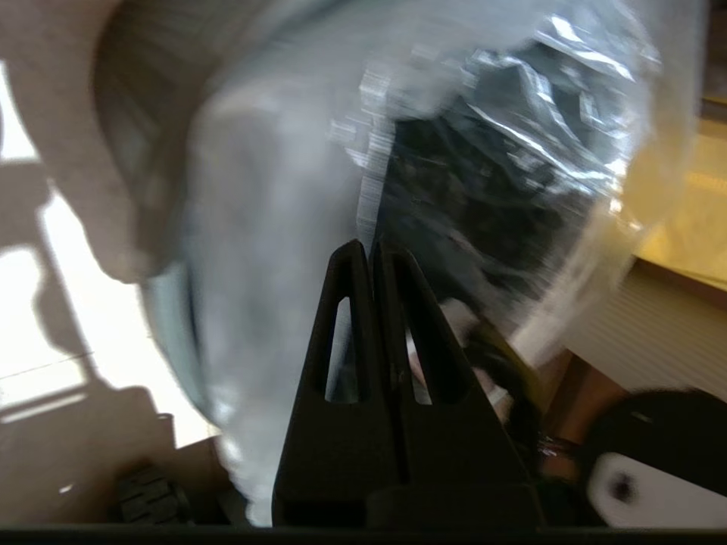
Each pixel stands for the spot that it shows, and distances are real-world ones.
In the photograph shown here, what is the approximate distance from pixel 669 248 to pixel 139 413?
2.099ft

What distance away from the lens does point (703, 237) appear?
0.557 m

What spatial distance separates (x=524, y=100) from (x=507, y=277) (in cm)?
10.6

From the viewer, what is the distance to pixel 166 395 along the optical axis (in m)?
0.546

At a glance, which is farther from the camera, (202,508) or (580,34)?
(202,508)

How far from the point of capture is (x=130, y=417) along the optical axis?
0.530 m

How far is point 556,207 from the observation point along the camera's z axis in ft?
0.954

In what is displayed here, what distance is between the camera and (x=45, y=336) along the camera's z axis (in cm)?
43.1

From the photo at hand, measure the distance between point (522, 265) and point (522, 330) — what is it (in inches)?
1.61

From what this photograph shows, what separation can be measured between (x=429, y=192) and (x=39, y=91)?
0.295m

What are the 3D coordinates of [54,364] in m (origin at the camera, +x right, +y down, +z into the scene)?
(-0.300, 0.089, 0.449)

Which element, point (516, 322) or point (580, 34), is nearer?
point (580, 34)

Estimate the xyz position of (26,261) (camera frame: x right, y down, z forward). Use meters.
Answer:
(-0.287, -0.010, 0.392)

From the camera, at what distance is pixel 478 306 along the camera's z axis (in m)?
0.323

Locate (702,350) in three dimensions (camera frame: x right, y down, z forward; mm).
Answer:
(425, 99, 657)

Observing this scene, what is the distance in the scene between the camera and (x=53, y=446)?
19.30 inches

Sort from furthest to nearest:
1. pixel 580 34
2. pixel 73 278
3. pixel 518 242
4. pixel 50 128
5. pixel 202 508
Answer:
pixel 202 508 → pixel 73 278 → pixel 50 128 → pixel 518 242 → pixel 580 34

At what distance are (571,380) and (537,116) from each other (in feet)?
3.076

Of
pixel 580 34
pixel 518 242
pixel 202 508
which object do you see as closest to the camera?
pixel 580 34

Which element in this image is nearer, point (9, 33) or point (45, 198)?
point (9, 33)

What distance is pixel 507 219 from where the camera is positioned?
1.015 feet

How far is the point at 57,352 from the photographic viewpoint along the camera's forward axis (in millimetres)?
446
